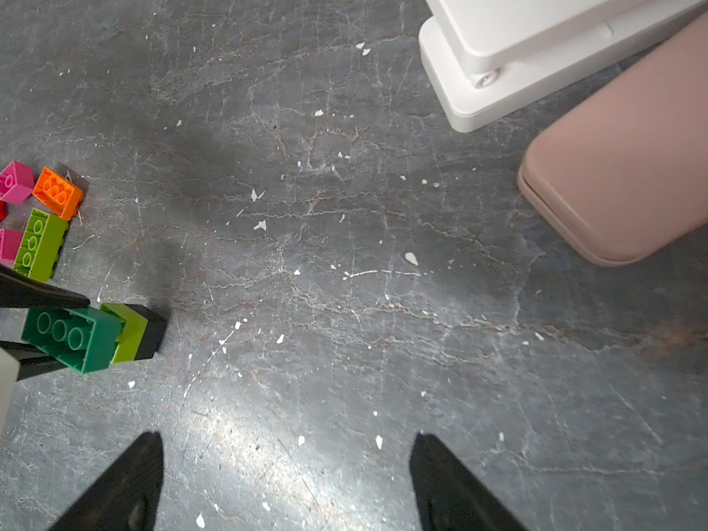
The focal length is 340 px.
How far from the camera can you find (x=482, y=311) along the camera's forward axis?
0.706 ft

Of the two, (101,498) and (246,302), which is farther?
(246,302)

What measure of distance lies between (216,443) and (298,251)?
5.63 inches

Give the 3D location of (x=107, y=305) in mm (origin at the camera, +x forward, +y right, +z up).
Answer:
(225, -180, -28)

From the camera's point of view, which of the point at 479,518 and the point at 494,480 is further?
the point at 494,480

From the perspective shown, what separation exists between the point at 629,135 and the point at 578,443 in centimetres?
14.1

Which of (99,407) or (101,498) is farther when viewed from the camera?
(99,407)

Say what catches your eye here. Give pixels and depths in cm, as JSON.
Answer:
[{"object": "green building block", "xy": [128, 334], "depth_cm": 23.0}, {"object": "loose lego", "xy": [39, 245], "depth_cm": 28.6}, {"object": "floor", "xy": [298, 210], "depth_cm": 25.0}, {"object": "dark green brick", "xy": [65, 334], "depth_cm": 19.3}]

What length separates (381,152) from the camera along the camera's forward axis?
24.1 centimetres

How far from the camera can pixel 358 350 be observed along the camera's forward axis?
22.8 cm

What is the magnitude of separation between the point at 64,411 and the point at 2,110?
38.0cm

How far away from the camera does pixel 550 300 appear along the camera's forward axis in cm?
20.9

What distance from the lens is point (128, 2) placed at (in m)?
0.33

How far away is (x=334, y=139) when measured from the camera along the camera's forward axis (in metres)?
0.25

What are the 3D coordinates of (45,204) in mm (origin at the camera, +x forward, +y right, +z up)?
(304, -319, 58)

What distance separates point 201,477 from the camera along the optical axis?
9.47 inches

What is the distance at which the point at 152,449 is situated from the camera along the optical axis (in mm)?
80

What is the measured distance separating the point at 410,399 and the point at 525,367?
6.3cm
